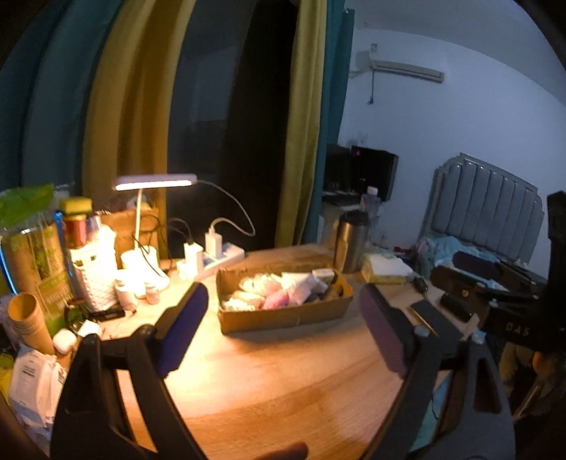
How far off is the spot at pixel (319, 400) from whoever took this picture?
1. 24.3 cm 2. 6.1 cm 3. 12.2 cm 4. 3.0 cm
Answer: 1.
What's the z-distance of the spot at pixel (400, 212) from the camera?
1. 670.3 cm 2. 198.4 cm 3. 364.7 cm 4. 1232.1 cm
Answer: 2.
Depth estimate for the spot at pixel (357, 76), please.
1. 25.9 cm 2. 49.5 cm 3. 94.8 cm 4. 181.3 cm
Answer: 4.
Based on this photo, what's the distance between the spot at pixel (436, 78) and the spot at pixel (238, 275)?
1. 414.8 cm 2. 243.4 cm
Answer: 2.
